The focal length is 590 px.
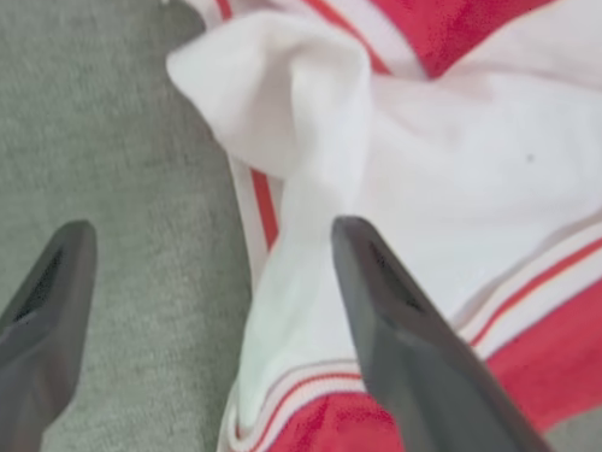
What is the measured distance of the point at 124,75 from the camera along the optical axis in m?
0.12

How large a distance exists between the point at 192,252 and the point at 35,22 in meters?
0.06

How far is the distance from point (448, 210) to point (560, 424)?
78 millimetres

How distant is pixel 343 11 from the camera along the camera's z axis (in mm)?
131

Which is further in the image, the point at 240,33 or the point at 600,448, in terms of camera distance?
the point at 600,448

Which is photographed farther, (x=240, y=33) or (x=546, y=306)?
(x=546, y=306)

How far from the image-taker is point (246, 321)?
0.14m

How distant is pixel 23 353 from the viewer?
72 mm

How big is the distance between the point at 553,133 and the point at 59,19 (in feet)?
0.40

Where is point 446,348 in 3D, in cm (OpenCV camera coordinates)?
(1.7, 1.5, 7.8)

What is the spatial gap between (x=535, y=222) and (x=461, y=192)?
2.5 cm

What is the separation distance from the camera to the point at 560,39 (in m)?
0.15

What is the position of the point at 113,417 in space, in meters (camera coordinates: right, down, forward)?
(-0.045, 0.046, 0.142)

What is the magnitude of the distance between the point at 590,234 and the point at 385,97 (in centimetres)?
7.3

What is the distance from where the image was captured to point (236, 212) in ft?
0.45

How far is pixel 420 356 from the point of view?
7.8 centimetres

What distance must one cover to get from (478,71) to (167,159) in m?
0.08

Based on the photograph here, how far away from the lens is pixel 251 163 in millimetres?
129

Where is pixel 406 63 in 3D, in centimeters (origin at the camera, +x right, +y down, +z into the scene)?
(2.5, -3.9, 14.2)

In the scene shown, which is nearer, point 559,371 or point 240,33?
point 240,33

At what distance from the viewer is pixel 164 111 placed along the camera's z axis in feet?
0.42
